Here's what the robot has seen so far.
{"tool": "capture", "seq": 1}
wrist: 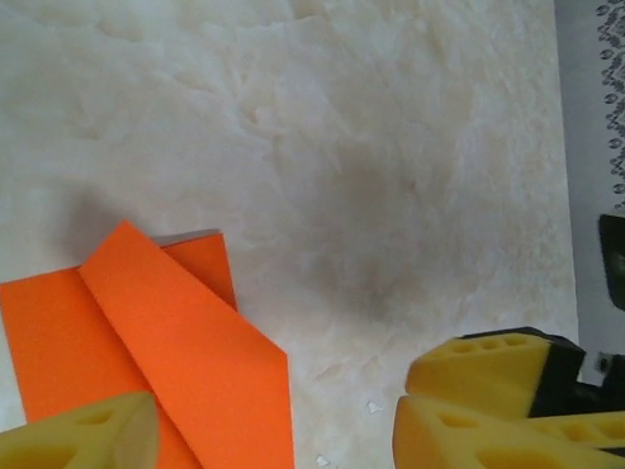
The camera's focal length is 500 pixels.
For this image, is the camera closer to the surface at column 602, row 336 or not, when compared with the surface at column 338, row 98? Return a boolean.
False

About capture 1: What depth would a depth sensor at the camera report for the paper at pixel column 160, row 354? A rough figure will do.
Approximately 183 mm

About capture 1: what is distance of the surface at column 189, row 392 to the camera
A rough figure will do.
Approximately 190 mm

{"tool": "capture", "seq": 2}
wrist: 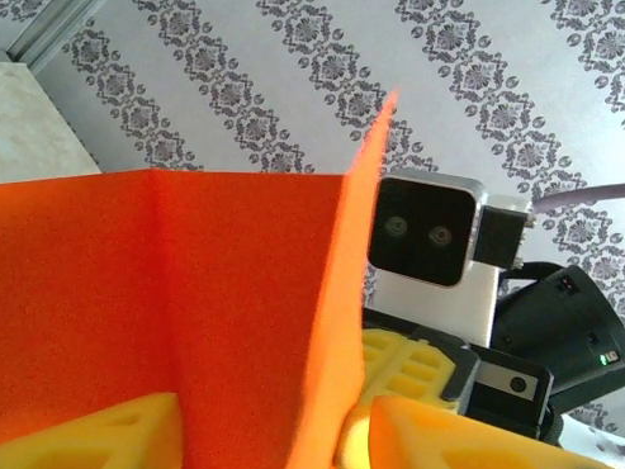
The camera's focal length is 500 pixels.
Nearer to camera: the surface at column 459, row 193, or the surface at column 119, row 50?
The surface at column 459, row 193

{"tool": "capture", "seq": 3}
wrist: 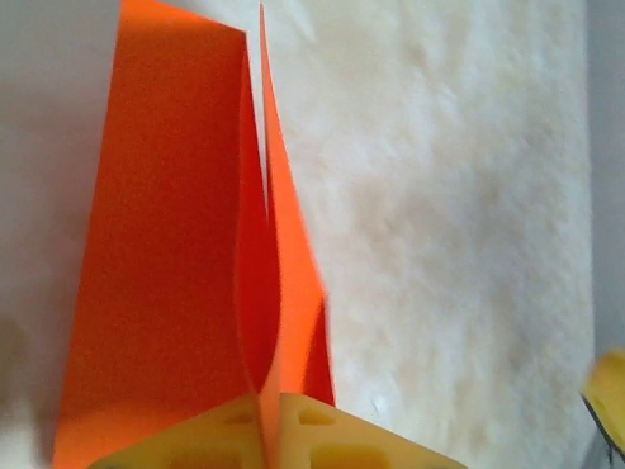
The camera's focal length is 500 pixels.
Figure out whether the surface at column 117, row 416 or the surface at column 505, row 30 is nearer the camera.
The surface at column 117, row 416

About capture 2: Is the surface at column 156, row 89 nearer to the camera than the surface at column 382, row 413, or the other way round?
The surface at column 382, row 413

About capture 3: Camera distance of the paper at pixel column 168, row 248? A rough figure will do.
Approximately 115 mm

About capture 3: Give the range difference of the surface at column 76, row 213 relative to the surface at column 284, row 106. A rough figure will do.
Approximately -54 mm

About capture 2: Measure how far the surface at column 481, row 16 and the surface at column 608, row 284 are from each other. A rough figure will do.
Approximately 382 mm

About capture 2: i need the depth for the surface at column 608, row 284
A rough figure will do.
Approximately 681 mm

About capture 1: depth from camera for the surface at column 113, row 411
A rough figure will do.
Approximately 80 mm

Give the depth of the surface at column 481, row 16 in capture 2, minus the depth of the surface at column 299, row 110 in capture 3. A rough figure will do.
454 mm

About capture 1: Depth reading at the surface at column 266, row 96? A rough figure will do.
Approximately 257 mm

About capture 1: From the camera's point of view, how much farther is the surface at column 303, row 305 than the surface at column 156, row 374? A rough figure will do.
Approximately 83 mm

